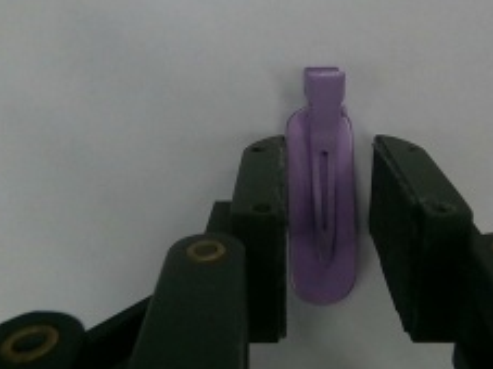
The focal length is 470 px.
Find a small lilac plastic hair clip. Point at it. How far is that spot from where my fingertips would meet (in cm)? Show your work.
Where the fingertips would meet: pixel (329, 187), depth ≈ 11.2 cm
Small lilac plastic hair clip: pixel (320, 137), depth ≈ 9.4 cm
Ahead = object depth - fingertip depth = 9.4 - 11.2 = -1.8 cm
Right of the fingertips ≈ -0.3 cm
Down from the fingertips ≈ -1.1 cm
Total distance = √(ahead² + right² + down²) = √((-1.8)² + (-0.3)² + (-1.1)²) = 2.1 cm
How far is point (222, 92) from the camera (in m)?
0.113
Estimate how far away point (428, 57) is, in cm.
11.3
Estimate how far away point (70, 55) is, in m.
0.111
